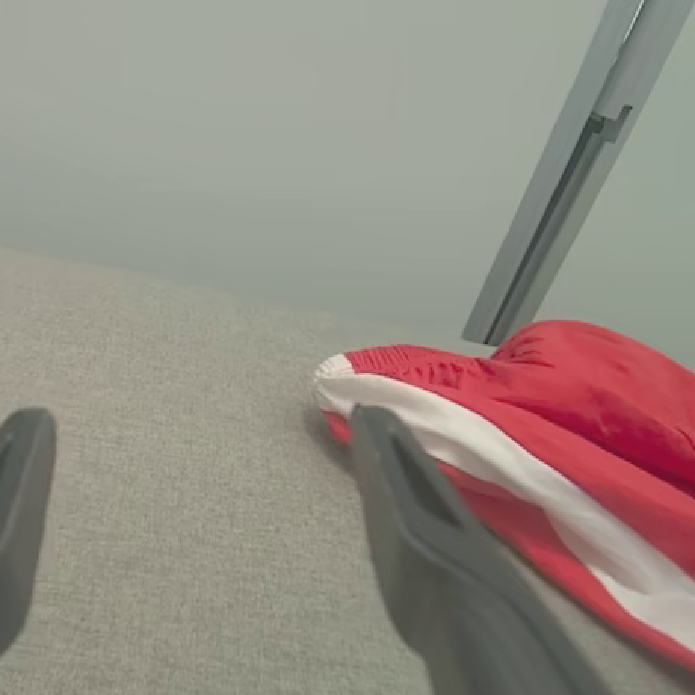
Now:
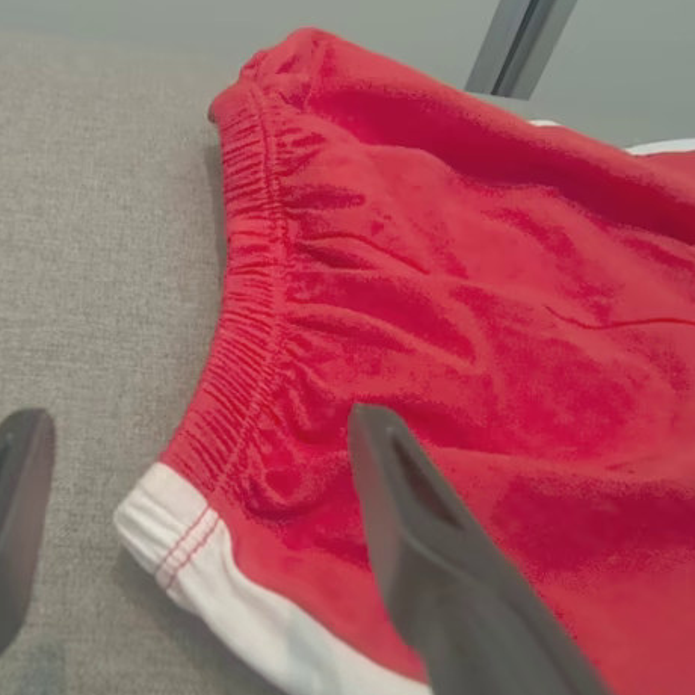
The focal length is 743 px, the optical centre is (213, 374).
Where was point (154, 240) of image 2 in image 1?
[209, 472]
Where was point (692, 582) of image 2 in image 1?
out of view
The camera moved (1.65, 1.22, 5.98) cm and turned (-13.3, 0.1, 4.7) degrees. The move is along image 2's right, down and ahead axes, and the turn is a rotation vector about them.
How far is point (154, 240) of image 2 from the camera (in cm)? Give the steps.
In image 1: (209, 472)
Lens distortion: small
Corrected for the turn = (209, 472) rotated by (13.3, -0.1, -4.7) degrees = (209, 299)
Shift in y = 299 - 240 = 59 px
Pixels from centre = 299 - 374 = -75 px
Depth = (focal length · move down - pixels from centre · move ahead) / shift = (743 · 1.22 - (-75) · 5.98) / 59 = (906.46 - (-448.5)) / 59 = 1354.96 / 59 = 23.0 cm
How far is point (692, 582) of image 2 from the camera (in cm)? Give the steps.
In image 1: out of view, so can't triangulate
Depth ≈ 15.8 cm
